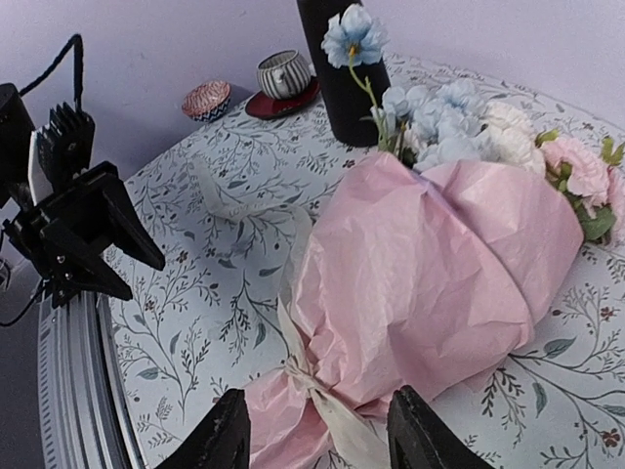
In the tool frame, what is the left/right and up/down move toward the cream ribbon located at (x=358, y=445)? Answer in cm.
right by 2 and down by 8
The cream ribbon located at (x=358, y=445): how far in front of the fingers, along the direction the hand points? Answer in cm.
3
